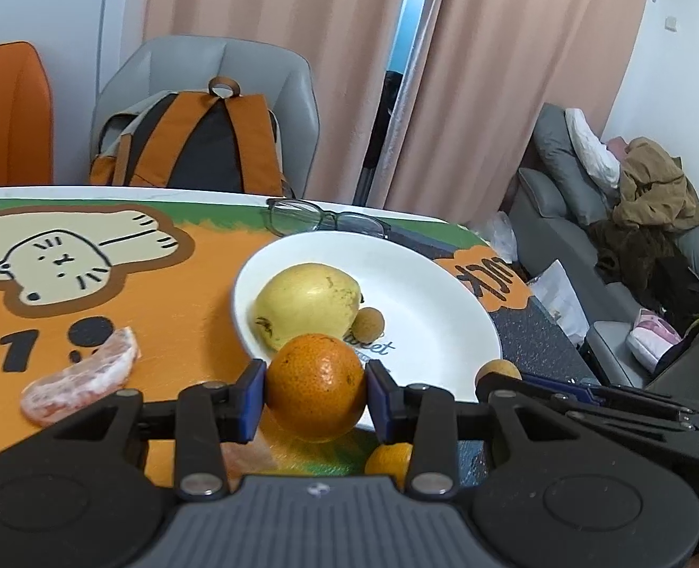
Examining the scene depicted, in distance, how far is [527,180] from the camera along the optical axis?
6.094ft

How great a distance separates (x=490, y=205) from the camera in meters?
2.021

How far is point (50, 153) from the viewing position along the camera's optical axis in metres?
0.689

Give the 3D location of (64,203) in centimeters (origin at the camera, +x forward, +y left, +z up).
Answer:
(35.3, 31.9, 9.0)

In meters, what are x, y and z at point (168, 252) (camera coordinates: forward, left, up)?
(0.337, 0.167, 0.029)

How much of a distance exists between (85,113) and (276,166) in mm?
604

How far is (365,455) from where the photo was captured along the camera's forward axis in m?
0.232

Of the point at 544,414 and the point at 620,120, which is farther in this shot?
the point at 620,120

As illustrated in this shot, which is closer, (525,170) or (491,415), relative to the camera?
(491,415)

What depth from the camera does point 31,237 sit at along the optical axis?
0.293m

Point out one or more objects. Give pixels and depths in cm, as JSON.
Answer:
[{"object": "peeled citrus segment", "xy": [78, 381], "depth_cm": 18.7}, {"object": "yellow pear", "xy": [306, 303], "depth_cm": 24.3}, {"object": "white plate", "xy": [443, 293], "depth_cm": 34.6}]

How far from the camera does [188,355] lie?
0.841ft

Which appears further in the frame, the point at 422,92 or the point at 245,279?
the point at 422,92

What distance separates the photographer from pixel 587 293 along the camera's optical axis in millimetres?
1468

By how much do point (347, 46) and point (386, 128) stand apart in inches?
17.15

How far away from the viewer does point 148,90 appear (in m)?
0.652

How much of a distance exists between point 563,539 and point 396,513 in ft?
0.090

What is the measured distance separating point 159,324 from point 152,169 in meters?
0.418
